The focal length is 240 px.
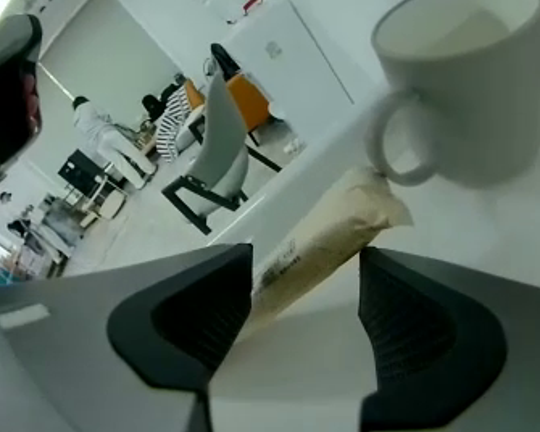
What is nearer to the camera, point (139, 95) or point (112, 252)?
point (112, 252)

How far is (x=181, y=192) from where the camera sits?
0.892 meters

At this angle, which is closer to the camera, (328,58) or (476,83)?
(476,83)

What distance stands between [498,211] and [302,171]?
13.3cm

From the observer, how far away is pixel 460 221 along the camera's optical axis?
0.380ft

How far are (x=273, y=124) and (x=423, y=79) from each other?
6.491 feet

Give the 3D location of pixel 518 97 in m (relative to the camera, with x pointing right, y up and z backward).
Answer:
(0.093, 0.036, -0.055)

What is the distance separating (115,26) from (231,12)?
136.09 inches

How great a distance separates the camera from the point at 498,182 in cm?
9.6

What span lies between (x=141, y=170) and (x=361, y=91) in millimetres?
3428

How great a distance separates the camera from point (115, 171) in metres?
3.572

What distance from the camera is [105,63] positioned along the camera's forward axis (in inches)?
114.18

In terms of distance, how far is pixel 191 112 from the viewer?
9.701ft

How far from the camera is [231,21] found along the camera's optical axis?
74.6cm

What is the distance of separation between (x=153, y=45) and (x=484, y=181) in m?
4.166

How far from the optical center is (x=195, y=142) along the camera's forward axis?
300.7 centimetres

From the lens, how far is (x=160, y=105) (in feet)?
11.266

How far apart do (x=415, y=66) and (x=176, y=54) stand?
3.838 meters

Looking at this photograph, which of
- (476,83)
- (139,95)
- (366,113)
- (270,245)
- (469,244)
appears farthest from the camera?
(139,95)

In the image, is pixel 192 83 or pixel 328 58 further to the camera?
pixel 192 83

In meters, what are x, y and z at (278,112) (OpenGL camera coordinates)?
(0.028, 0.436, -0.965)

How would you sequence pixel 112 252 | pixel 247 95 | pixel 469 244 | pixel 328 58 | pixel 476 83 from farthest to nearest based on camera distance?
pixel 112 252, pixel 247 95, pixel 328 58, pixel 469 244, pixel 476 83

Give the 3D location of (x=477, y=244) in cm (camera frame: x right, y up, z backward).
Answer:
(10.7, -2.3, -10.6)
